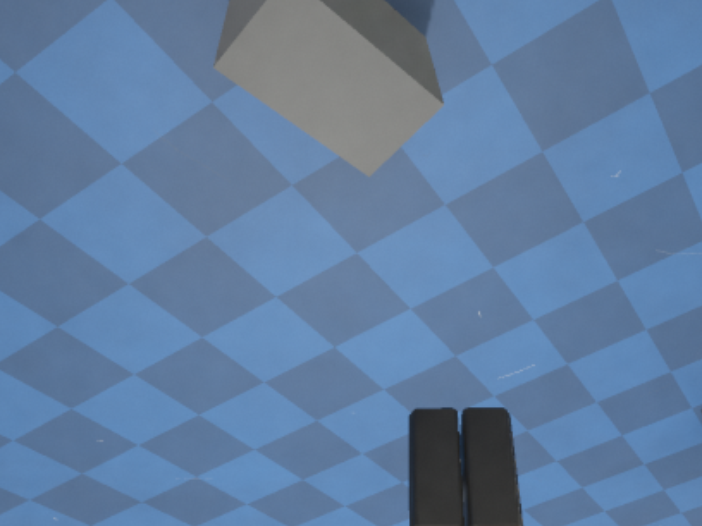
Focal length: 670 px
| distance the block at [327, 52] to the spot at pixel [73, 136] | 11.1 cm |
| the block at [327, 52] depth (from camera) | 17.6 cm |
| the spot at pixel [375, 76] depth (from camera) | 18.0 cm |
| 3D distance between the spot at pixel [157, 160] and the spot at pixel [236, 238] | 4.4 cm |
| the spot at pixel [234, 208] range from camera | 26.4 cm |
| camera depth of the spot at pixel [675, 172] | 25.9 cm |
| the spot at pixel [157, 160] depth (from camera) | 24.9 cm |
